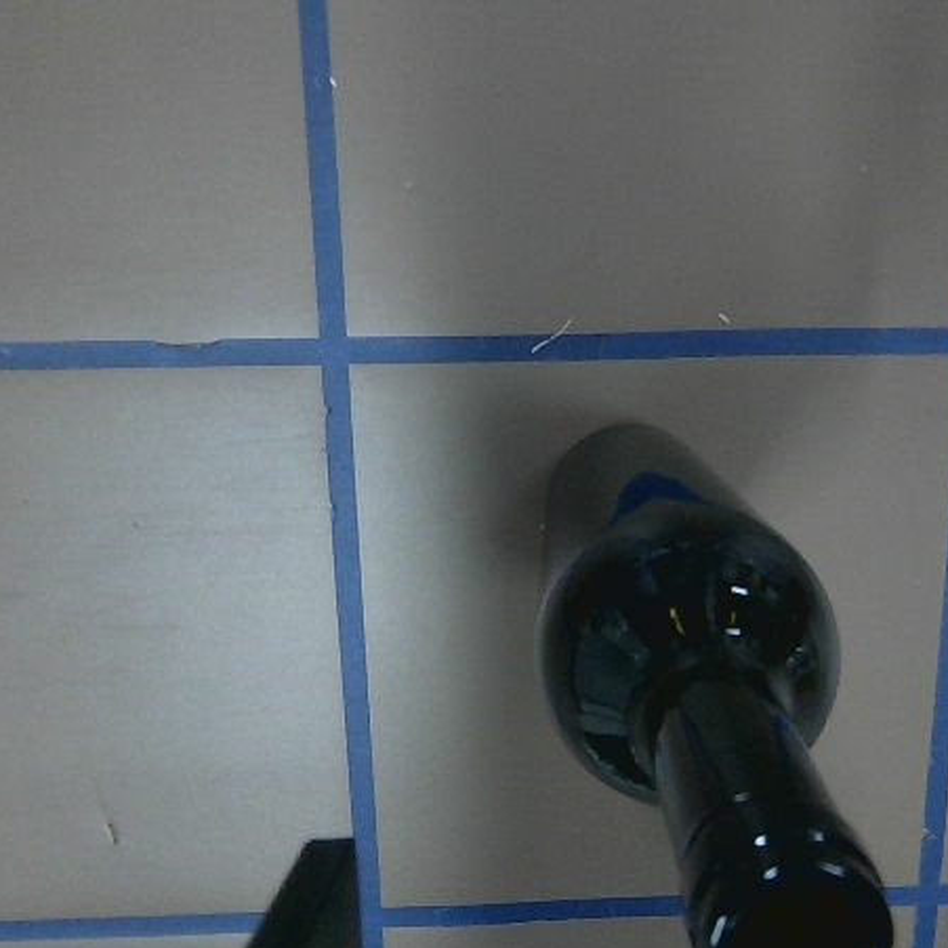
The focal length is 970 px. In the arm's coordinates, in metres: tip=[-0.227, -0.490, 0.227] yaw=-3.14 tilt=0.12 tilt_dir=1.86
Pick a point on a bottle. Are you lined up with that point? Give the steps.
Bottle: at (686, 625)
Going straight down, the gripper lands at: (630, 760)
Error right in the picture ≈ 0.013 m
Error up in the picture ≈ 0.023 m
Picture right, in the arm's axes = (cos(yaw), sin(yaw)) = (cos(-3.14), sin(-3.14)) = (-1.000, -0.002)
Picture up, in the arm's axes = (-sin(yaw), cos(yaw)) = (0.002, -1.000)
Move = error right × picture right + error up × picture up = 0.013 × (-1.000, -0.002) + 0.023 × (0.002, -1.000) = (-0.013, -0.023) m
Target = tip + move = (-0.227, -0.490) + (-0.013, -0.023) = (-0.240, -0.513) m
Distance to move = √((-0.013)² + (-0.023)²) = 0.026 m
Lined up (within 0.02 m)? 0.026 ≥ 0.02, so no
